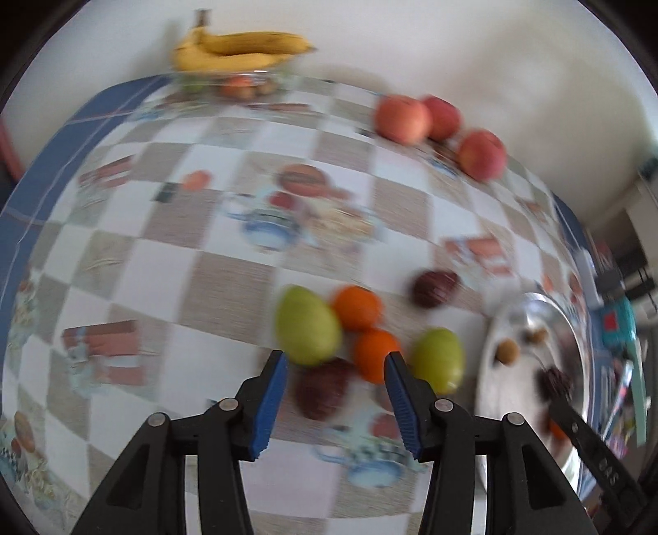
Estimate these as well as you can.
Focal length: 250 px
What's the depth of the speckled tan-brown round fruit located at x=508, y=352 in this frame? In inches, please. around 7.5 in
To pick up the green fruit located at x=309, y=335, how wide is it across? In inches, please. around 1.7 in
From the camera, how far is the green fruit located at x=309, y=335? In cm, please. around 14.2 cm
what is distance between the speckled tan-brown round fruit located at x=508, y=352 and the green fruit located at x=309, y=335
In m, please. around 0.186 m
